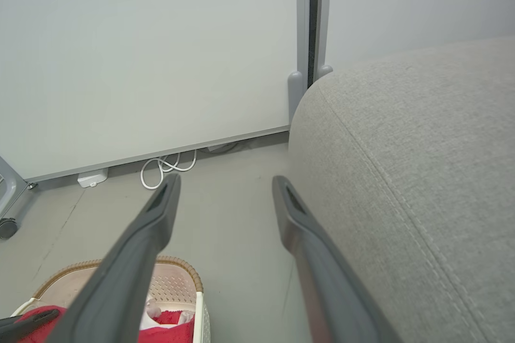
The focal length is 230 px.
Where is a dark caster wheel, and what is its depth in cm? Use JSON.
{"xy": [4, 228], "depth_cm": 68.8}
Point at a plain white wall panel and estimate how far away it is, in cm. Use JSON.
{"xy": [116, 71], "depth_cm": 58.3}
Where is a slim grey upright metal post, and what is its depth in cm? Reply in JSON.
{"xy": [302, 47], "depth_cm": 58.2}
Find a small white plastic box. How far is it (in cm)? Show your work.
Pixel: (92, 178)
Edges: (78, 181), (107, 175)
Size in pixels = sqrt((107 - 78)^2 + (181 - 175)^2) = 30 px
Physical size: about 9.9 cm
Distance = focal length * physical size / size in pixels = 230 * 9.9 / 30 = 75.9 cm
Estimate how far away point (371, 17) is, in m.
0.542
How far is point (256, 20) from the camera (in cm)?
53.3
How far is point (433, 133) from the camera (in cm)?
19.2
